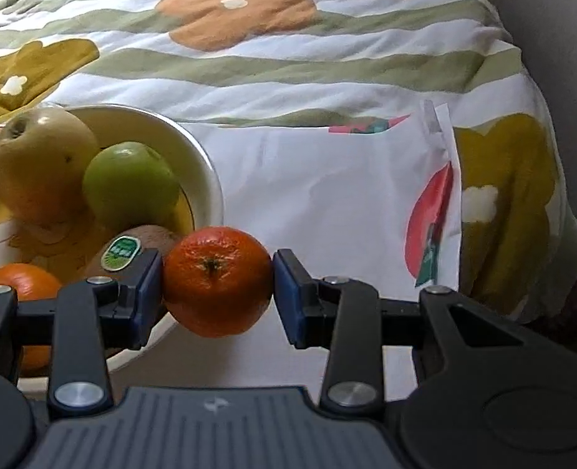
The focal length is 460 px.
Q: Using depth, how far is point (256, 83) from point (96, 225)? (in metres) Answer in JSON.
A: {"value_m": 0.427}
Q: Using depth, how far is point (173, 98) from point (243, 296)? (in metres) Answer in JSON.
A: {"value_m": 0.551}
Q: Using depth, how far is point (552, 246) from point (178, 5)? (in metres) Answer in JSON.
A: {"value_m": 0.723}
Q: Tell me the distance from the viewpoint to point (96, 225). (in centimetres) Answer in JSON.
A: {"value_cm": 27.1}
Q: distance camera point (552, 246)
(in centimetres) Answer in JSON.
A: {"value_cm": 50.8}
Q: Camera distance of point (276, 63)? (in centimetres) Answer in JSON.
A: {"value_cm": 65.8}
